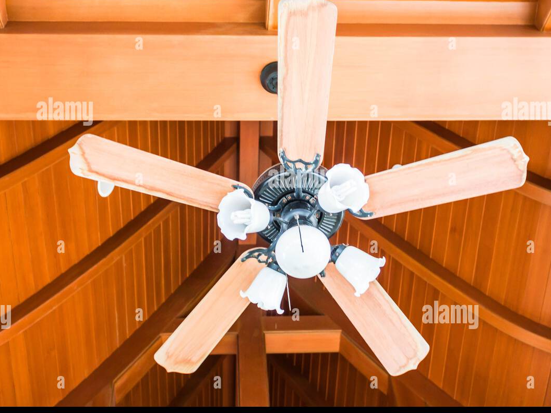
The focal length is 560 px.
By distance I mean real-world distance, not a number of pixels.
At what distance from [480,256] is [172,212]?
3.00 m

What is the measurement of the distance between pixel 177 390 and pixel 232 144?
298 cm

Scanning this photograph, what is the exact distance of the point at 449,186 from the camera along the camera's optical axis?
6.46 ft

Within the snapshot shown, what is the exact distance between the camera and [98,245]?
500cm

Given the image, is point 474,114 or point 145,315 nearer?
point 474,114

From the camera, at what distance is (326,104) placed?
74.4 inches

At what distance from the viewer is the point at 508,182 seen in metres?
1.93

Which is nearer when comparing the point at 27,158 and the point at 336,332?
the point at 27,158

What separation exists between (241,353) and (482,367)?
225 centimetres

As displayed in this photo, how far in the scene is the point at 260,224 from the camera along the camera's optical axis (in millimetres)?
1915

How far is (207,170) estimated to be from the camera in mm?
5907

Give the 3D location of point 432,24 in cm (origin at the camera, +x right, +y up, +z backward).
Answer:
(90, 105, -322)

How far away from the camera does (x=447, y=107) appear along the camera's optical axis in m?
3.16

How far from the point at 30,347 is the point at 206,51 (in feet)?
9.55

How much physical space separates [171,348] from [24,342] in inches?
111

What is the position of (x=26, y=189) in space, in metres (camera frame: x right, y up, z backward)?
(-1.80, 0.12, -4.16)

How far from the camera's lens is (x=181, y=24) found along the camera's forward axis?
10.4ft

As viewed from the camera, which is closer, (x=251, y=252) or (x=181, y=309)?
(x=251, y=252)

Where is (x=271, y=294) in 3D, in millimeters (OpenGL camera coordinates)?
(-13, -313, -2015)

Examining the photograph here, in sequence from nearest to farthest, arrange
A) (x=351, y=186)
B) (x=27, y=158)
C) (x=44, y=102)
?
(x=351, y=186) → (x=44, y=102) → (x=27, y=158)

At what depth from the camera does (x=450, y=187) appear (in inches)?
77.6

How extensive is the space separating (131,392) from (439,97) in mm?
4239

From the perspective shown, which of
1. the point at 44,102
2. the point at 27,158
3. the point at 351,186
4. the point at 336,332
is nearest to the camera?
the point at 351,186
